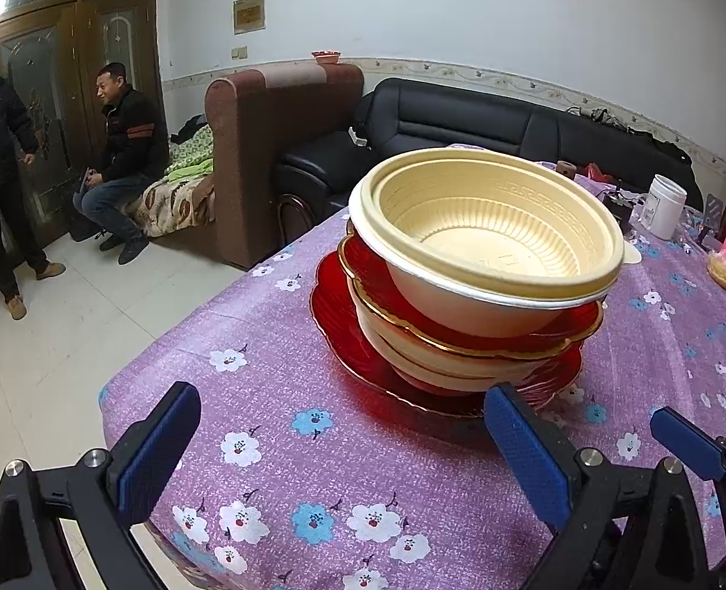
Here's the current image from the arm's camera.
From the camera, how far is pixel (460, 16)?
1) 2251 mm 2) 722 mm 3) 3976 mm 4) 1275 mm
4)
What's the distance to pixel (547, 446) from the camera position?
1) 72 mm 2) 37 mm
1)
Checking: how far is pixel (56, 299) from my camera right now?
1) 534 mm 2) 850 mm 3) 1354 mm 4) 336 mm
3)
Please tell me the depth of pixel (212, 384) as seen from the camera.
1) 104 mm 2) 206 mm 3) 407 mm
2)
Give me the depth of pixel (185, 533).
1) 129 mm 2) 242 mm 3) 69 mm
1)
